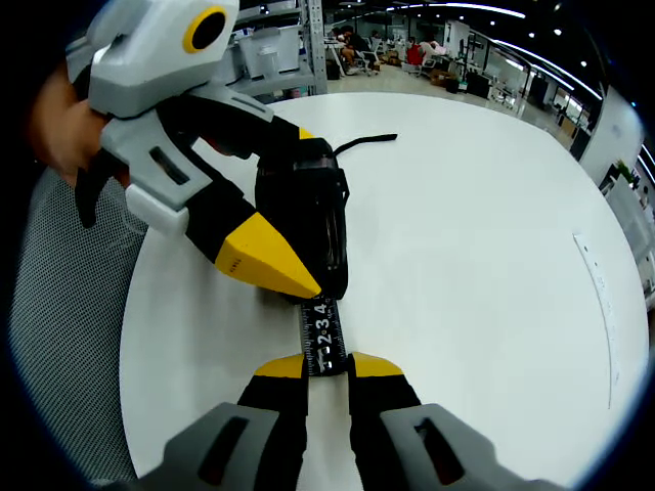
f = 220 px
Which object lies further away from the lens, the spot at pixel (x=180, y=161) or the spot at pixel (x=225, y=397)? spot at pixel (x=225, y=397)
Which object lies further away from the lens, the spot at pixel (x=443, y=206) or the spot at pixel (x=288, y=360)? spot at pixel (x=443, y=206)
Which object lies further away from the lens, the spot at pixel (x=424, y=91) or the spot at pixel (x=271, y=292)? spot at pixel (x=424, y=91)
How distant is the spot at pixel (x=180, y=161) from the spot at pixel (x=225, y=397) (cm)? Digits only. 14.2
